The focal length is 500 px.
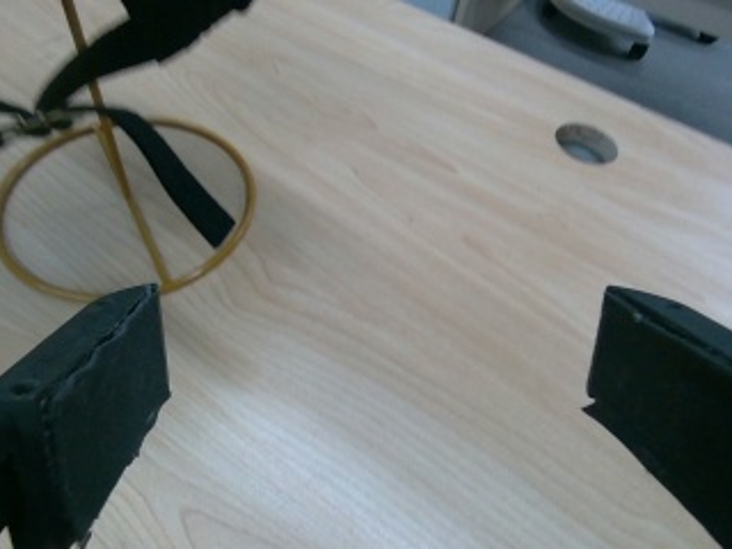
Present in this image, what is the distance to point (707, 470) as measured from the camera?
0.235 ft

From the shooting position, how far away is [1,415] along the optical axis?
0.06 meters

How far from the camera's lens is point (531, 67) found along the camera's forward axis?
463mm

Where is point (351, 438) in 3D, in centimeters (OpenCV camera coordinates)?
(-0.8, 7.8, 23.8)

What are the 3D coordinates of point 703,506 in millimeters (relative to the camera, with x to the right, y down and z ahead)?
(47, 33, 73)

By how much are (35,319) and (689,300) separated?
1.248 feet

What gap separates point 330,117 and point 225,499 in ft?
0.91

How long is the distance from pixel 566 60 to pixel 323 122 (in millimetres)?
1564

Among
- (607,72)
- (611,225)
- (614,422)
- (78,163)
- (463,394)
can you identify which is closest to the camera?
(614,422)

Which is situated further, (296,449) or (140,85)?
(140,85)

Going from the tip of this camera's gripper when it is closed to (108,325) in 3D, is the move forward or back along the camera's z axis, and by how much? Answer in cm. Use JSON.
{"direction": "back", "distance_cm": 4.0}

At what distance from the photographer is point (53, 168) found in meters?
0.31

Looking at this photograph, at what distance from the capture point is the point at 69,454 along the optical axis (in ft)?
0.19

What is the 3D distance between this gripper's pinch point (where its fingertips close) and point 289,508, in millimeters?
144

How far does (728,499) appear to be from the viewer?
0.07m

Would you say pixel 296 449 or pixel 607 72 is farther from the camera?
pixel 607 72

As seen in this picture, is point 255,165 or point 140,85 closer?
point 255,165

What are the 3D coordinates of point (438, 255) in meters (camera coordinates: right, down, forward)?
(0.044, -0.012, 0.313)

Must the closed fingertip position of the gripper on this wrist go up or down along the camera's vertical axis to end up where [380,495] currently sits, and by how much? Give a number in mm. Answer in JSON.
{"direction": "down", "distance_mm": 91}

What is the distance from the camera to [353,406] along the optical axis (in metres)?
0.25

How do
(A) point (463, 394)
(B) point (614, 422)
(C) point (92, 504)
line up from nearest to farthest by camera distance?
(C) point (92, 504), (B) point (614, 422), (A) point (463, 394)

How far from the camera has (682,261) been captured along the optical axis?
339 millimetres

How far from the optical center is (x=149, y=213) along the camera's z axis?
0.984 feet

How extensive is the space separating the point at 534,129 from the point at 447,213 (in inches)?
5.14

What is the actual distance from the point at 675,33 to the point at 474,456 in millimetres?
2165

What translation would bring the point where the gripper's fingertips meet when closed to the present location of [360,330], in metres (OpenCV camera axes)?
(-0.005, 0.022, 0.161)

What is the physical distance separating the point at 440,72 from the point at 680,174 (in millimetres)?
207
